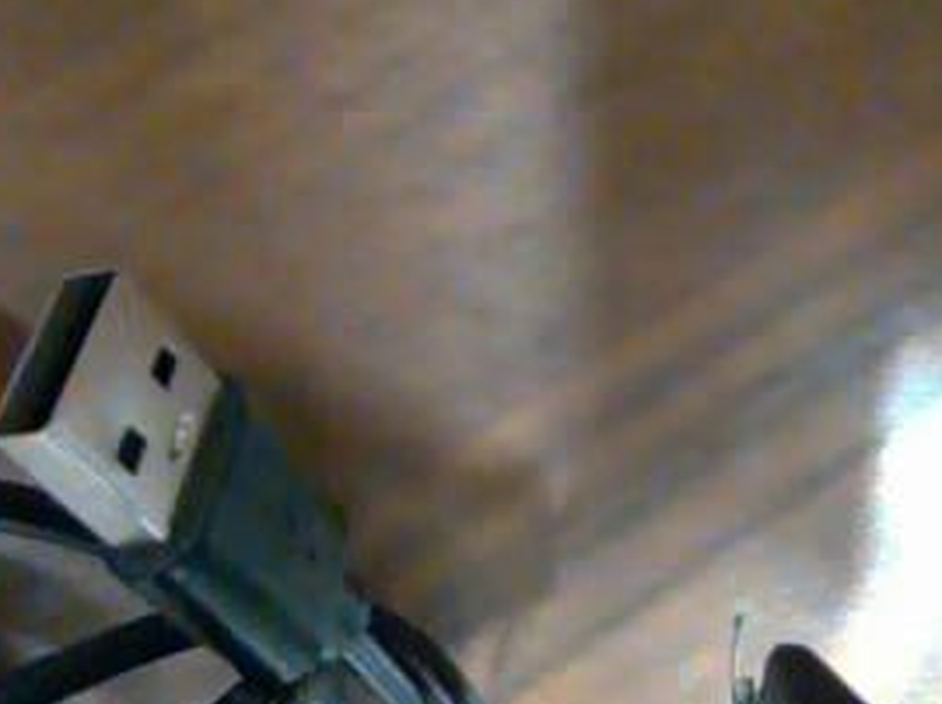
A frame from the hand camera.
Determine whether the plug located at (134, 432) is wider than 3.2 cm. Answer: no
